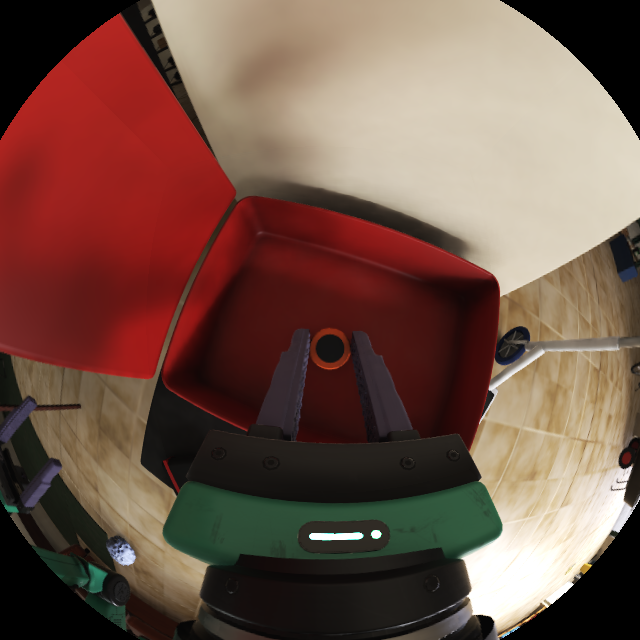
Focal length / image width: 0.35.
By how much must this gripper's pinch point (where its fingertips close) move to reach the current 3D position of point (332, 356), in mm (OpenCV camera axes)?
(1, 12, -2)

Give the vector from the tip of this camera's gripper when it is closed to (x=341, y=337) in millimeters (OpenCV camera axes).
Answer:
(9, -2, 1)

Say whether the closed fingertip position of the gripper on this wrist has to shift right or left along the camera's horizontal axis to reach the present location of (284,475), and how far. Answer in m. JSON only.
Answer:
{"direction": "left", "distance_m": 0.017}

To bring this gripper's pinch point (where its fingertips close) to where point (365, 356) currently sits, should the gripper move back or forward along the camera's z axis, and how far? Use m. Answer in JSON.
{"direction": "back", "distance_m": 0.041}

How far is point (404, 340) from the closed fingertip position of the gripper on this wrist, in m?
0.101

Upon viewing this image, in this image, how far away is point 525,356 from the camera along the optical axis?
21.48 inches

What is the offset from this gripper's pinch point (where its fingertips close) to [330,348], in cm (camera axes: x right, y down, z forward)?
(0.0, 0.6, -0.1)

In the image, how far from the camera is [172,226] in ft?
0.433

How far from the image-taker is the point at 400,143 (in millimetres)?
128

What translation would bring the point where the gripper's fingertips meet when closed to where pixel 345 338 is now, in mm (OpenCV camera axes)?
(12, -1, 1)

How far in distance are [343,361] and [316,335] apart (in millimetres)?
29

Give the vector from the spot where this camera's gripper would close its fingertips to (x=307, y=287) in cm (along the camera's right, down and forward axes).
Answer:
(-2.2, -5.0, 7.1)

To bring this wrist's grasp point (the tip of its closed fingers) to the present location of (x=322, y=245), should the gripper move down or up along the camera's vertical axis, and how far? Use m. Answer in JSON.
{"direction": "up", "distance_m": 0.101}

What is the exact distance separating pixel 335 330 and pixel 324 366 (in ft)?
0.094

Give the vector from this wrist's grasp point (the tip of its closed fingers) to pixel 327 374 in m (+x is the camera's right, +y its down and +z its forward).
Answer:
(0.000, 0.040, 0.052)

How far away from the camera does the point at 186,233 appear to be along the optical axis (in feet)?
0.485

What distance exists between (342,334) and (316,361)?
0.094 feet

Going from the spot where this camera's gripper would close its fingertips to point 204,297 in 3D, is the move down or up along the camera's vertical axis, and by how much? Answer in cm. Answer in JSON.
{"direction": "up", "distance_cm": 3.7}

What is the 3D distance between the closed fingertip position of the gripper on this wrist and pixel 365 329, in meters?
0.073

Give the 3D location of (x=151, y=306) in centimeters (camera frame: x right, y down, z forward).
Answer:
(-12.9, -1.0, 13.5)
